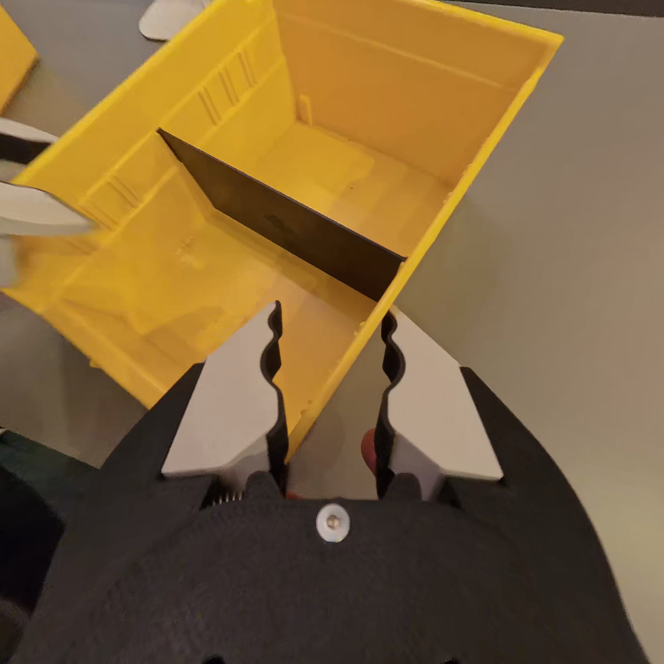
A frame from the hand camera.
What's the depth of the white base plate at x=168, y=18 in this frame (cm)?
It's roughly 35.6 cm from the lens.

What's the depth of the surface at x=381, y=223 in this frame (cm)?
It's roughly 23.9 cm from the lens.

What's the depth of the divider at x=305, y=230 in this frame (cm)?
It's roughly 18.7 cm from the lens.

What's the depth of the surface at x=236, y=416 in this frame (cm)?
It's roughly 7.4 cm from the lens.

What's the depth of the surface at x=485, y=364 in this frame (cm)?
It's roughly 20.3 cm from the lens.

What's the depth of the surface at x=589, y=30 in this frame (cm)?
It's roughly 28.8 cm from the lens.

